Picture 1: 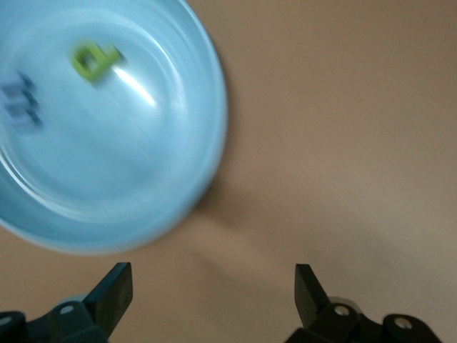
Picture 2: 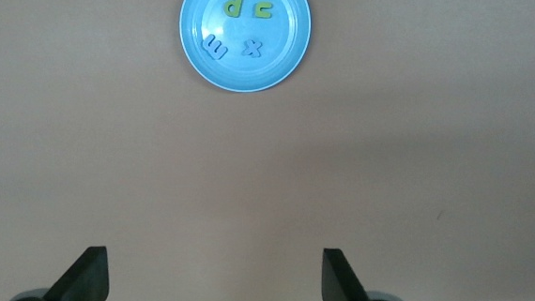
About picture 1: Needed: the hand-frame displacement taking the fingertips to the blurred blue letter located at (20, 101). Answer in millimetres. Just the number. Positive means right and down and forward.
-144, -112, 47
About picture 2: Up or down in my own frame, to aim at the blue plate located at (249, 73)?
up
